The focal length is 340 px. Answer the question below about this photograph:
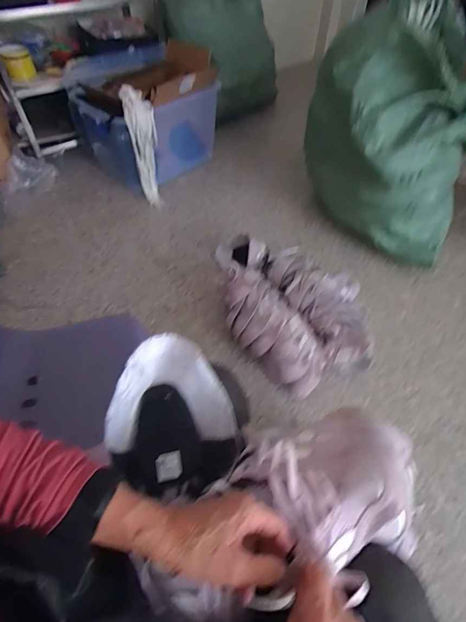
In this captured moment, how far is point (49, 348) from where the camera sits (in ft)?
2.352

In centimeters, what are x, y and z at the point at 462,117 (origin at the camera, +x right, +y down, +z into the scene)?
(69.9, -58.9, 100.5)

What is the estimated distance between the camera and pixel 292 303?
3.448ft

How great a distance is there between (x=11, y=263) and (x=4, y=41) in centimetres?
109.2

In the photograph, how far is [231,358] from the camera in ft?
3.497

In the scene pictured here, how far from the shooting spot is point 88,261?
1270 millimetres

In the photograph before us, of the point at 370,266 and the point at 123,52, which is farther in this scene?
the point at 123,52

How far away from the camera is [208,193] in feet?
4.983

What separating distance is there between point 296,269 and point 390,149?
467 millimetres

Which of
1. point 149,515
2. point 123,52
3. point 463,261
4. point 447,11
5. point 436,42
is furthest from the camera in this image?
point 123,52

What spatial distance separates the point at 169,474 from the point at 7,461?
0.190 metres

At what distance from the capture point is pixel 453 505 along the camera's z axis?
84.9 centimetres

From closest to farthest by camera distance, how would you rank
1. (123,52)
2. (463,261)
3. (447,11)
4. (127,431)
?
1. (127,431)
2. (447,11)
3. (463,261)
4. (123,52)

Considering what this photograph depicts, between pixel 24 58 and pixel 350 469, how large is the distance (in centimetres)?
189.8

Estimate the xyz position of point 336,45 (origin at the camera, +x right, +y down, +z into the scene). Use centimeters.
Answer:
(34.1, -87.2, 105.6)

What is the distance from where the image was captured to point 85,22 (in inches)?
57.75

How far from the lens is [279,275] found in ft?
3.630

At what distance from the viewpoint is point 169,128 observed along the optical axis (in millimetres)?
1458

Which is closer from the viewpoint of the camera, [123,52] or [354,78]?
[354,78]

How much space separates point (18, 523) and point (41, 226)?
4.478ft

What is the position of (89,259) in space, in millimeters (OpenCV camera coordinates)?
(-542, -198, 1274)

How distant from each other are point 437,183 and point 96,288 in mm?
1217

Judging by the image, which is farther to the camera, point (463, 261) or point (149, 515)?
point (463, 261)
